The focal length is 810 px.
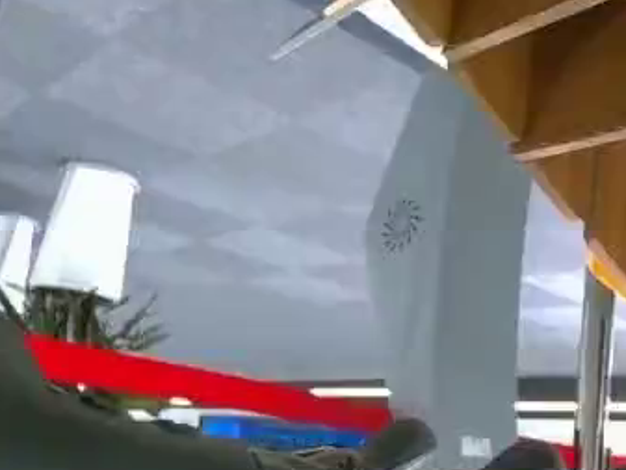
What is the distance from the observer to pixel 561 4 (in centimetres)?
12.5

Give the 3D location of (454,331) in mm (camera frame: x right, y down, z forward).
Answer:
(218, 148, 1219)

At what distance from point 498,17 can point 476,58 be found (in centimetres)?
1.4

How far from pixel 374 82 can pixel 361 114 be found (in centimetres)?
18.4

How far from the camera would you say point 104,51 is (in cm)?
215.2

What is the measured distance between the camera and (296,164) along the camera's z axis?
2.614 meters

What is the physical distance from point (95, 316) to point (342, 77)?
1320 mm

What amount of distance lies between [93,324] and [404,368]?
1.847 metres

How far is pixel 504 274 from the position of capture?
1312 mm

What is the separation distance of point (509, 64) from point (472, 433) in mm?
1114

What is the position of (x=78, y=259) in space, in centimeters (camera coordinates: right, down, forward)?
(-75.0, 8.8, 292.5)

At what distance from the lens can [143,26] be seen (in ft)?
6.534

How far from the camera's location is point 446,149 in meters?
1.294

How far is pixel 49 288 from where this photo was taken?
2.850 m

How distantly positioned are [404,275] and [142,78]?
1.212 meters

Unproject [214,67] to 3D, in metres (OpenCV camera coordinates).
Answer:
(-0.223, -0.407, 2.114)

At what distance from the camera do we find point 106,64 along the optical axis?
2222mm

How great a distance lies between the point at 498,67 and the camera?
5.99 inches
